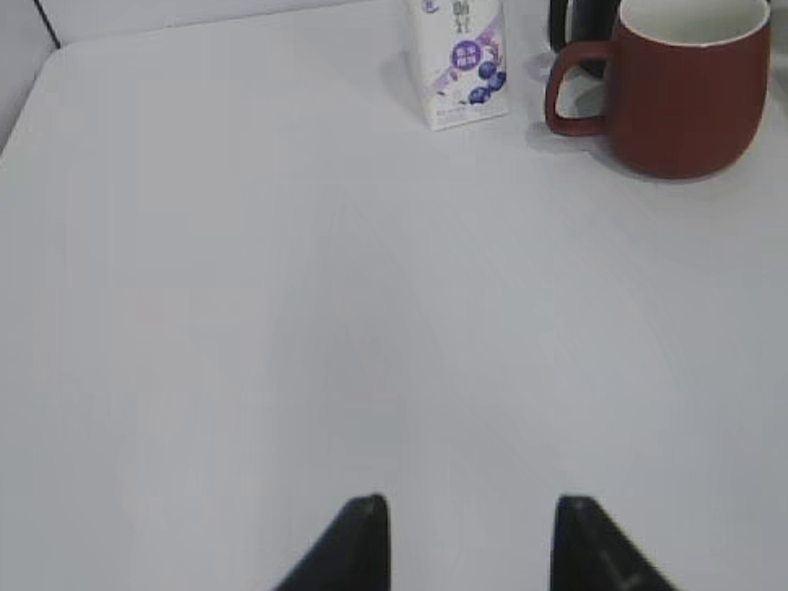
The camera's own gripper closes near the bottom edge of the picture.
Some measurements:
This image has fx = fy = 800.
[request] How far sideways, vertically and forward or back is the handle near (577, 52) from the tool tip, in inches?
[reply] right by 2.5, up by 2.5 and forward by 14.5
